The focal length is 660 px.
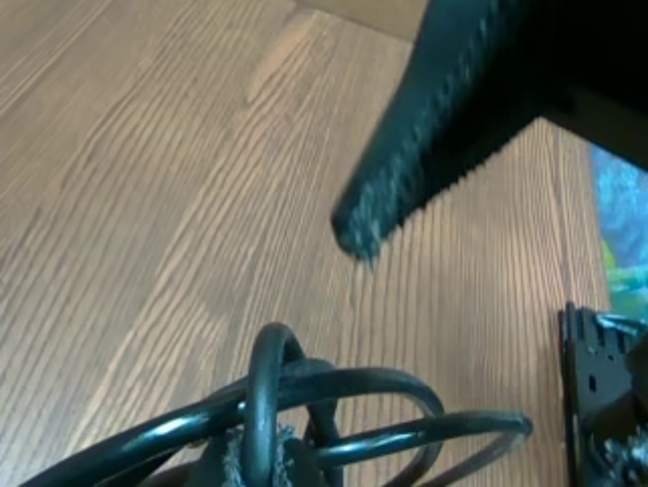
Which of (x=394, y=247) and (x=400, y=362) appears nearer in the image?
(x=400, y=362)

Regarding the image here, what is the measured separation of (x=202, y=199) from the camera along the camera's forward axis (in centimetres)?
61.9

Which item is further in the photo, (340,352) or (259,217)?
(259,217)

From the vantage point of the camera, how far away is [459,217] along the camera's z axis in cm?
71.1

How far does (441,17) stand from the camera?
0.133 m

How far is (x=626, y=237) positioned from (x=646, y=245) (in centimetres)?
3.6

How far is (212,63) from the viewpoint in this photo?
0.767 meters

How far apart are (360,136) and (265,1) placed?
11.10 inches

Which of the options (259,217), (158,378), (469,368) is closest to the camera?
(158,378)

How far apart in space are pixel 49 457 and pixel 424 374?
11.91 inches

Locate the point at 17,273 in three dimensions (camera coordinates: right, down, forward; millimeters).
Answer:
(-246, 24, 507)

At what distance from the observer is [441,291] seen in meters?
0.633

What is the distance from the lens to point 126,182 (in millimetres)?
605

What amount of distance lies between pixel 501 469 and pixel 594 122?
0.417 meters

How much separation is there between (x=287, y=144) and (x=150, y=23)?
24.9cm

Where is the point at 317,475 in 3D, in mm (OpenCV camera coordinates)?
(-1, 27, 78)

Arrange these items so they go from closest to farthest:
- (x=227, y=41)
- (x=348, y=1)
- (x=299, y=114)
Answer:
(x=299, y=114), (x=227, y=41), (x=348, y=1)

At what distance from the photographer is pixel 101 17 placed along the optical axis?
76.4 cm

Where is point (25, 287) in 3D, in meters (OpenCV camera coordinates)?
(-0.236, 0.035, 0.501)

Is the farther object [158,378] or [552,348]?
[552,348]

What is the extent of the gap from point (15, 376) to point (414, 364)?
0.319 meters

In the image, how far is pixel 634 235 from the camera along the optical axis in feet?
3.607

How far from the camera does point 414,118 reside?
0.131m
